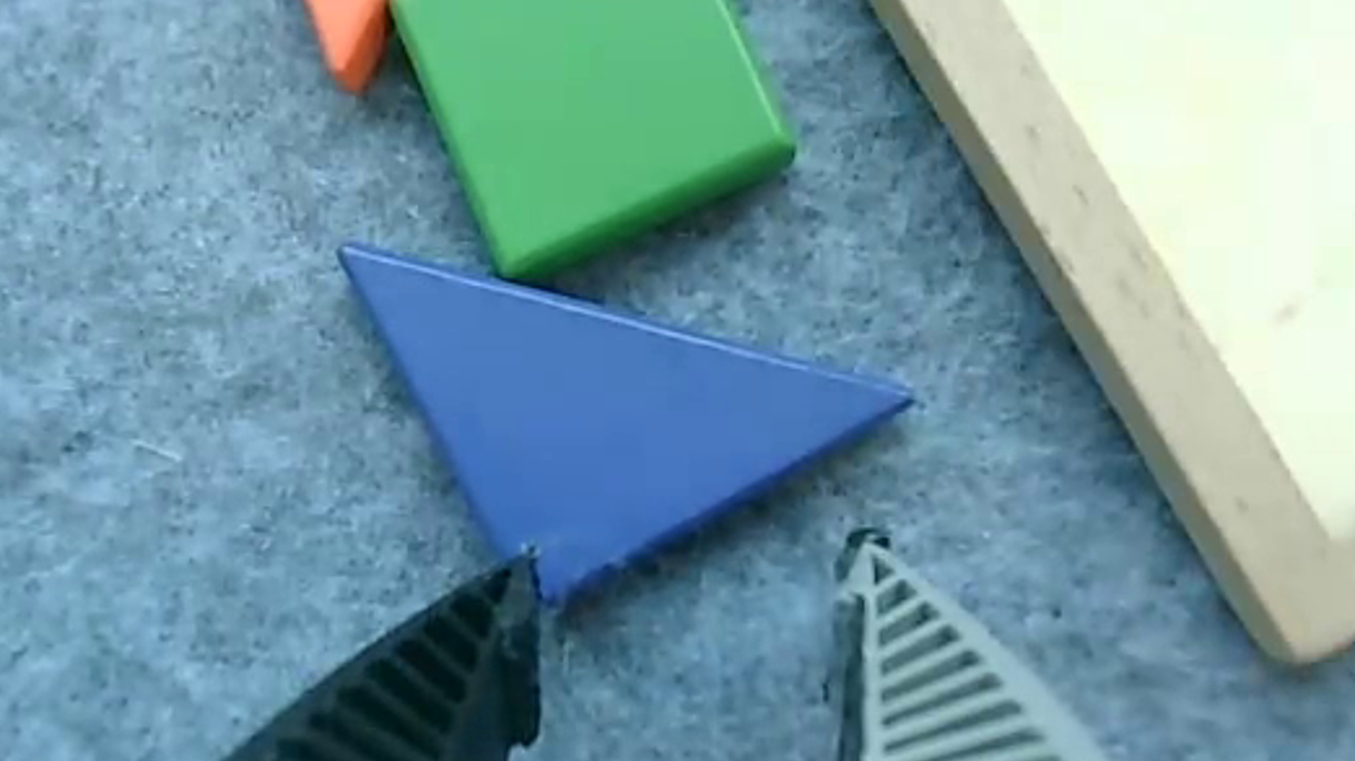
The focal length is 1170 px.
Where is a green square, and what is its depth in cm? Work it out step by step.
Location: (593, 74)
Endpoints: (444, 146), (734, 14)
Size in pixels = √((734 - 444)² + (146 - 14)²) = 319 px
Physical size ≈ 3.4 cm
Distance = focal length × physical size / size in pixels = 1170 × 3.4 / 319 = 12.5 cm
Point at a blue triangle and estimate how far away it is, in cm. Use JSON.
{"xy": [606, 427], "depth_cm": 12.4}
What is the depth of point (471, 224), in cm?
13.6
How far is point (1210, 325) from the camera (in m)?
0.125
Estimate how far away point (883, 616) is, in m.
0.106
